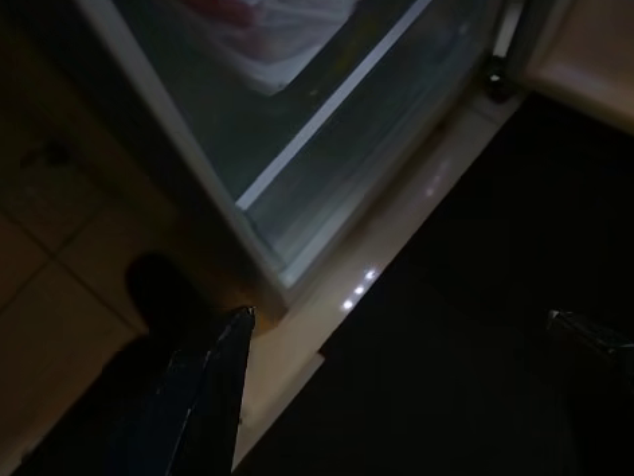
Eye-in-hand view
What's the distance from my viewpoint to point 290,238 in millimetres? It's 670 millimeters away.
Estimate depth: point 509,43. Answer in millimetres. About 754 millimeters from the camera.
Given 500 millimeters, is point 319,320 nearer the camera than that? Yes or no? No
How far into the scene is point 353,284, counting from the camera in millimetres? Roughly 755 millimeters.
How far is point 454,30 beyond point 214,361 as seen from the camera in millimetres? Point 454,30 sits 626 millimeters further back.
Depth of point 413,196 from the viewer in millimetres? 796 millimeters from the camera.
